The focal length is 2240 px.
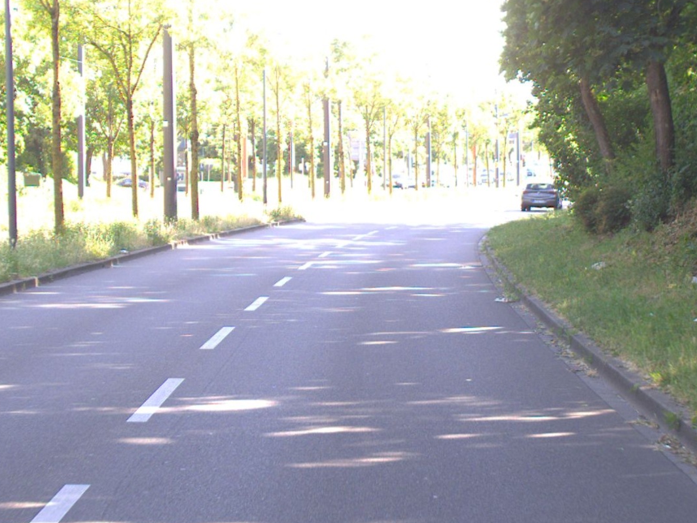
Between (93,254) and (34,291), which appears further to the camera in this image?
(93,254)

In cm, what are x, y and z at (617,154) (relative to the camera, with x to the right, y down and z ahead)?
(571, -225, 4750)

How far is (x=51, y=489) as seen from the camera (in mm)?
11060

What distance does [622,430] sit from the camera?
1408 centimetres

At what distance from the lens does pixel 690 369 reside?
1558 centimetres

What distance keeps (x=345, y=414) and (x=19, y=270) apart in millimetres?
15497

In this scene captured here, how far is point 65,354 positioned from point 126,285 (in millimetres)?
12602

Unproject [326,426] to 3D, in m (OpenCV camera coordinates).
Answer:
(-0.14, 1.02, 14.01)

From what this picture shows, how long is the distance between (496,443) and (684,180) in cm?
2227

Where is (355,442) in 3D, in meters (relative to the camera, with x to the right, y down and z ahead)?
(0.04, 1.06, 13.33)

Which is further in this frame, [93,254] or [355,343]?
[93,254]

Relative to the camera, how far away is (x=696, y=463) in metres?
12.4

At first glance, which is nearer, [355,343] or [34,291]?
[355,343]

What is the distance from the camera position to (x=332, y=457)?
12.5m

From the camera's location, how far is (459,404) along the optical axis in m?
15.5

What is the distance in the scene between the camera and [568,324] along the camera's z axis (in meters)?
22.8

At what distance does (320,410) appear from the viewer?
15140 mm

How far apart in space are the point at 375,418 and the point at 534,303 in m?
13.6

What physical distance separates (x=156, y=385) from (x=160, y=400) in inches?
41.9

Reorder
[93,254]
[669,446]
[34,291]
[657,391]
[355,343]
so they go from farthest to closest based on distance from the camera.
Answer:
[93,254], [34,291], [355,343], [657,391], [669,446]

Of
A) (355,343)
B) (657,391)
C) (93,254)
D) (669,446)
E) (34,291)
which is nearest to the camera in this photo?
(669,446)

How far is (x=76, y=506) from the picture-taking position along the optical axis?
10.5 m

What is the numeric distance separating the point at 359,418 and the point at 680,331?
4.60m
